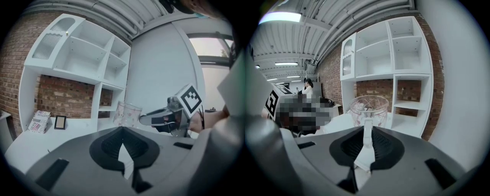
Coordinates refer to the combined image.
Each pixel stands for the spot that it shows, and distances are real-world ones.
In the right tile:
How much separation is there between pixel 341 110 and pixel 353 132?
5.049 feet

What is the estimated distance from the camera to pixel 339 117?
2.485ft

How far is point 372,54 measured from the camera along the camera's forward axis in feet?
2.108

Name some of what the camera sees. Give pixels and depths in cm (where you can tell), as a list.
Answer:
- cup (368, 108)
- handle (367, 128): 10.0 cm

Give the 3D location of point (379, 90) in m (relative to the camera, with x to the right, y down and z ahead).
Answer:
(0.161, -0.108, 0.834)

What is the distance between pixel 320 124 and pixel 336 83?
1.591 meters

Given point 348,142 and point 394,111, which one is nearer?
point 348,142

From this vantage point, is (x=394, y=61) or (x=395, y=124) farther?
(x=395, y=124)

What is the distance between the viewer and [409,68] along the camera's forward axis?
517mm

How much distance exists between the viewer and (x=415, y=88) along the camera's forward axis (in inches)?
22.50

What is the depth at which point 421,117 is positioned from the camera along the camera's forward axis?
0.396 meters

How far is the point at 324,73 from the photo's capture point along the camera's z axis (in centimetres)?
194.7

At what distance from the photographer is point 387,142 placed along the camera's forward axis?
6.2 cm

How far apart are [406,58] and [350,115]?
3.464 ft

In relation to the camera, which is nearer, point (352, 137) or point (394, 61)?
point (352, 137)

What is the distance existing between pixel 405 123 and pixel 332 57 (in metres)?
2.394

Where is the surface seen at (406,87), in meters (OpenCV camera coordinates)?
(0.468, -0.128, 0.629)

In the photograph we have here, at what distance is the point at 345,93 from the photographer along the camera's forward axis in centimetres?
87.7
